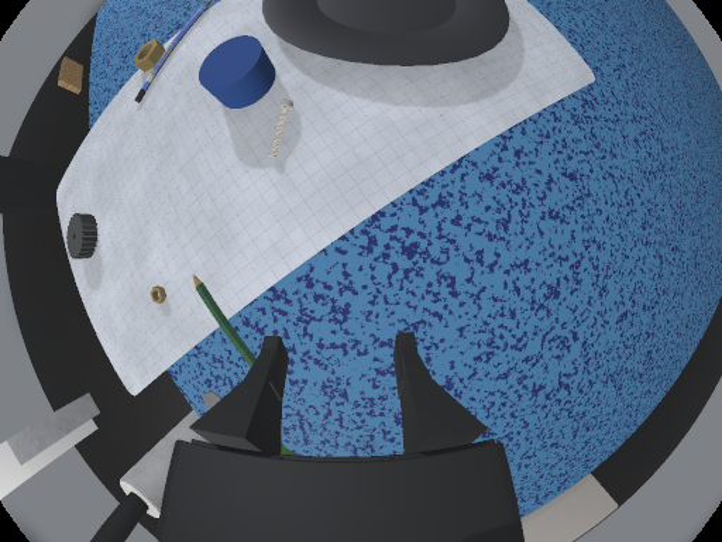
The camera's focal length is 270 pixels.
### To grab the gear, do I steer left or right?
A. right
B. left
B

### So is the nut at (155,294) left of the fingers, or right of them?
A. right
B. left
B

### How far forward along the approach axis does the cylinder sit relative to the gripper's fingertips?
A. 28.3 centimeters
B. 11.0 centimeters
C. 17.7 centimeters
B

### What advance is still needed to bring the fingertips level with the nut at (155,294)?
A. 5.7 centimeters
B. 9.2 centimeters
A

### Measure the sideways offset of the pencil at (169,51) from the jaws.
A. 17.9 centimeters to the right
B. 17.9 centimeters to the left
B

